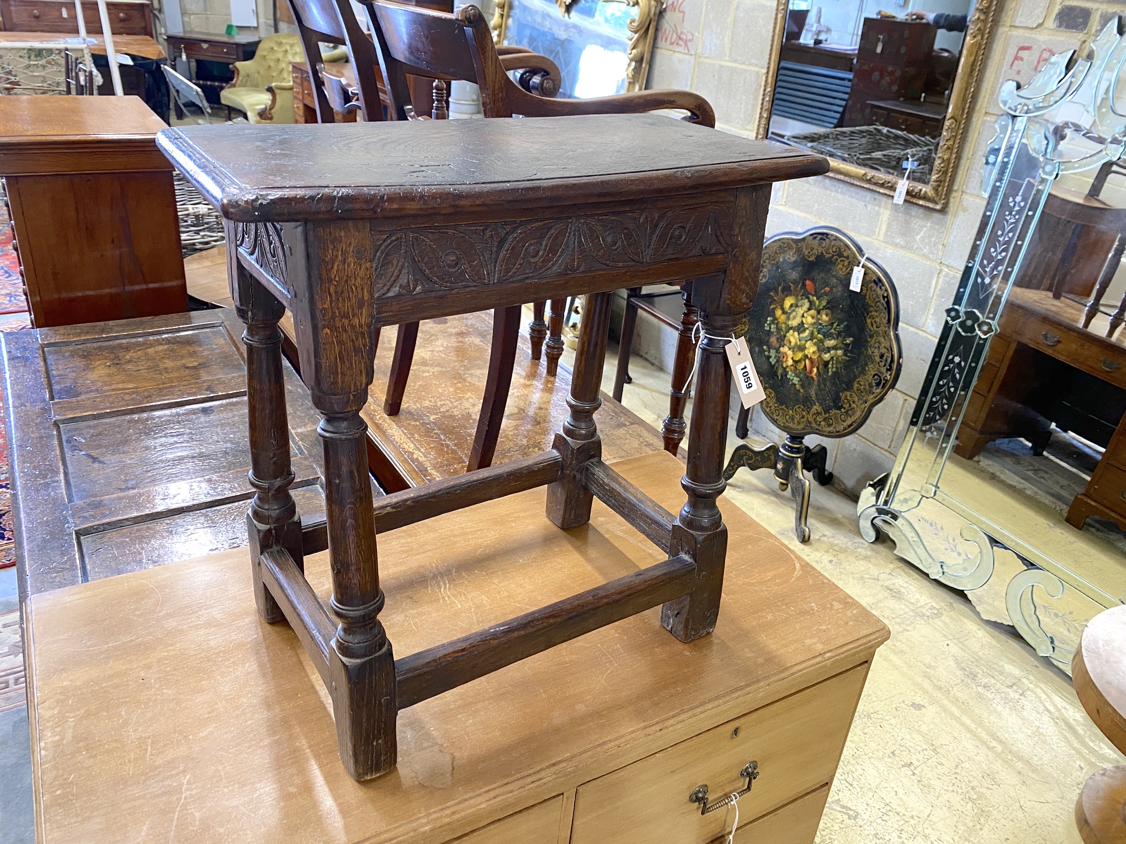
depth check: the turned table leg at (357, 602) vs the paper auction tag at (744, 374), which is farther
The paper auction tag lies farther out.
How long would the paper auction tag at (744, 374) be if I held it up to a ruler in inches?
That's around 2.1 inches.
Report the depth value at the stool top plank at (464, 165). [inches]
About 29.5 inches.
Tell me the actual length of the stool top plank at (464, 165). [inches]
Around 17.3 inches, longest side.
